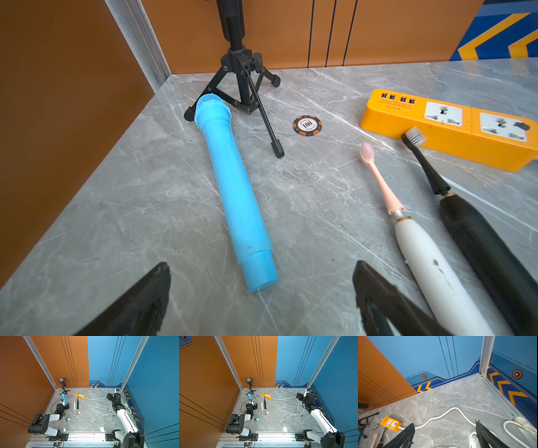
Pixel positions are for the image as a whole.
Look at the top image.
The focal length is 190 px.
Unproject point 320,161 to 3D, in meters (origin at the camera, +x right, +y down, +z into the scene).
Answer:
(0.070, -0.005, 0.230)

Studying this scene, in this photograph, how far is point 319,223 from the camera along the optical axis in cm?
18.3

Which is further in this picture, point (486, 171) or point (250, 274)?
point (486, 171)

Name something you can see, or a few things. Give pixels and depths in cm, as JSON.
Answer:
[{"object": "black microphone tripod", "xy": [242, 84], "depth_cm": 25.1}, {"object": "poker chip", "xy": [307, 125], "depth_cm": 26.9}, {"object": "orange power strip", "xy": [466, 152], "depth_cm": 20.8}, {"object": "blue microphone", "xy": [233, 186], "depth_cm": 18.0}]

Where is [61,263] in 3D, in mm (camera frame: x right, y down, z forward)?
(-197, 91, 184)

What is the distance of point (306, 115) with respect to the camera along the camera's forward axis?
0.28m

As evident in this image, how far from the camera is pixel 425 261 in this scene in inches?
5.40

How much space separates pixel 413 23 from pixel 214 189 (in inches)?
17.31

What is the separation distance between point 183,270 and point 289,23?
0.41 m

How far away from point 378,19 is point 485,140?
10.60 inches

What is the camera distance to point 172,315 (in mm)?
149

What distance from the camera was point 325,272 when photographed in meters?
0.16

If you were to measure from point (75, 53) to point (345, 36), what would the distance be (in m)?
0.45

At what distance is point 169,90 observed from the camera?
372mm

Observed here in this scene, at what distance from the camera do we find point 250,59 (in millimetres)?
228

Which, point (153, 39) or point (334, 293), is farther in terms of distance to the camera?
point (153, 39)

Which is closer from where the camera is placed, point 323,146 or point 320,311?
point 320,311

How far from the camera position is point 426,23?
33.9 centimetres
